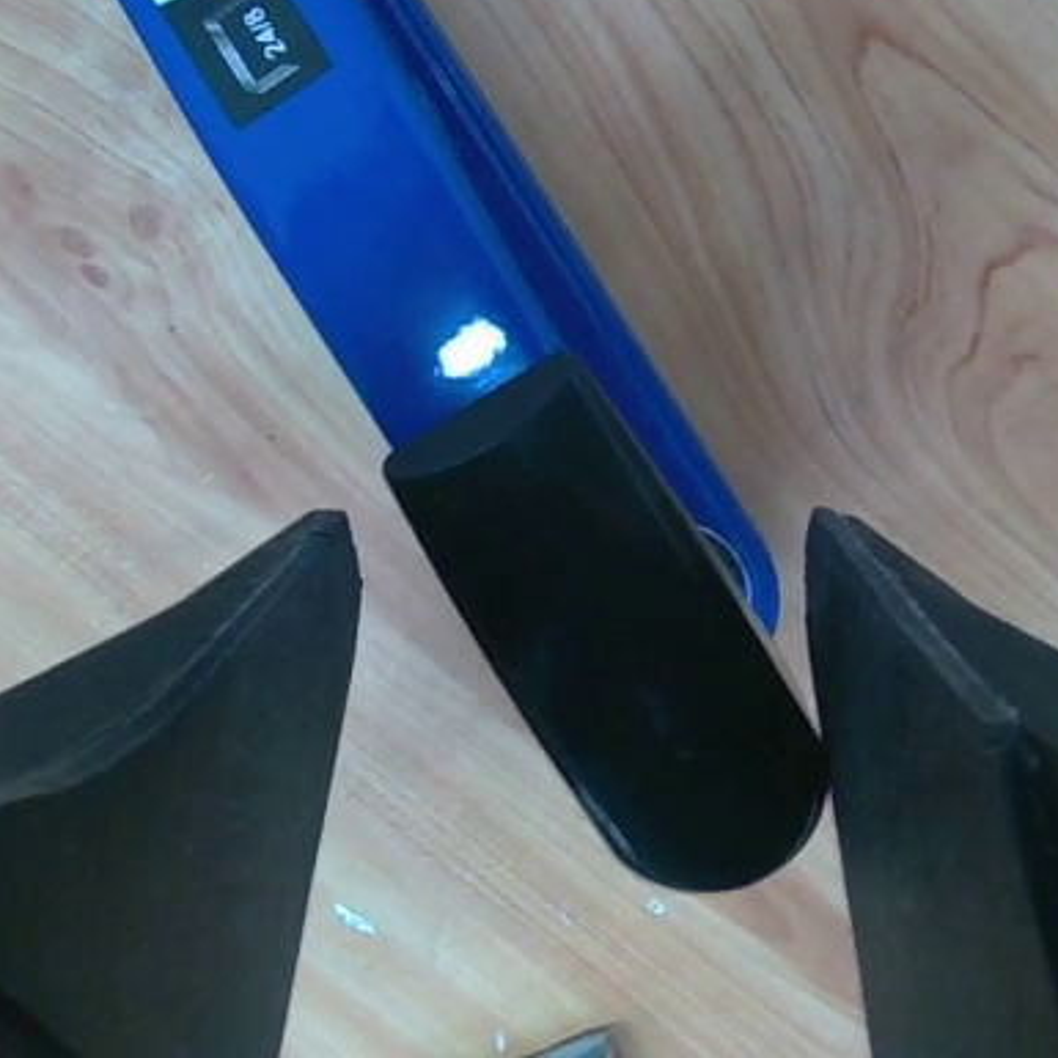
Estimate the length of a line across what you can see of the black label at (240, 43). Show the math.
True size ≈ 1.2 cm
Edges: (201, 68), (294, 10)
Size in pixels = √((294 − 201)² + (68 − 10)²) = 110 px
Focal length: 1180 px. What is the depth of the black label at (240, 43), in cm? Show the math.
Distance = focal length × true size ÷ size in pixels = 1180 × 1.2 ÷ 110 = 12.9 cm
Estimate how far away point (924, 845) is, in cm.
9.6
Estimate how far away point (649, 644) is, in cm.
12.4
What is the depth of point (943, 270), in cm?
18.3
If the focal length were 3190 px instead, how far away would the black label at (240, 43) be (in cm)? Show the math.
Distance = focal length × true size ÷ size in pixels = 3190 × 1.2 ÷ 110 = 34.8 cm
